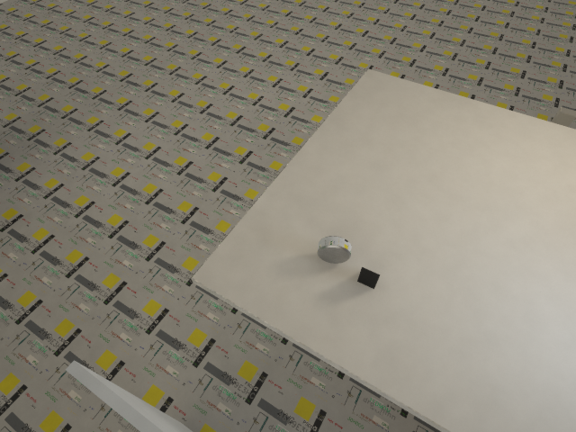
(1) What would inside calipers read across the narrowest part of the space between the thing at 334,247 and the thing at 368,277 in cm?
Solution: 4 cm
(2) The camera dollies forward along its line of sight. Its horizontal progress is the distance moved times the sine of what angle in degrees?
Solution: 37 degrees
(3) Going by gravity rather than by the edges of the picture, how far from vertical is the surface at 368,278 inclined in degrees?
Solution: 0 degrees
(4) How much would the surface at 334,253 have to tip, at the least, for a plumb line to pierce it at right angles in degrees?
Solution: 90 degrees
